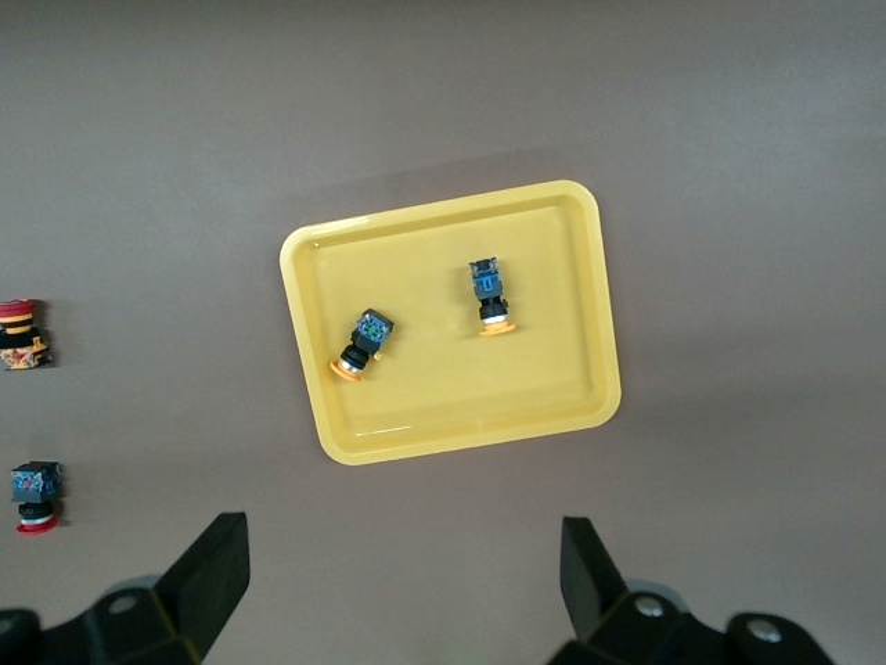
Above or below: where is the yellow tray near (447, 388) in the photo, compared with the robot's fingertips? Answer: Above.
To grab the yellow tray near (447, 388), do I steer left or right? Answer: Right.
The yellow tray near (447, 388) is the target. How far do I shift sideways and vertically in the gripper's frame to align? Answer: Right by 0.6 in and down by 2.0 in.
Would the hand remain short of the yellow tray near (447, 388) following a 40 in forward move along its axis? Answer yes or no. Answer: No
